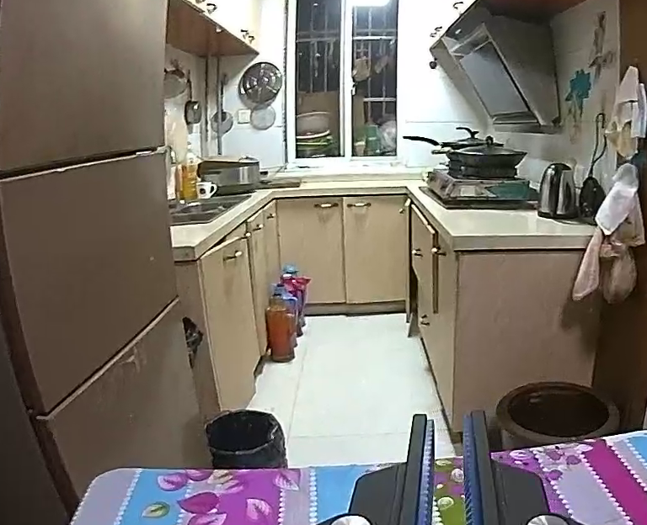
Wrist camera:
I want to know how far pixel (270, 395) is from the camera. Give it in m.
2.282
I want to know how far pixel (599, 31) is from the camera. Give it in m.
1.511
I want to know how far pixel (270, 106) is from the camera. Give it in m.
3.289
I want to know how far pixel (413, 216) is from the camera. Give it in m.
2.540
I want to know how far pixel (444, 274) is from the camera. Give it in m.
1.773
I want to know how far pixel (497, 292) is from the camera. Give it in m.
1.553
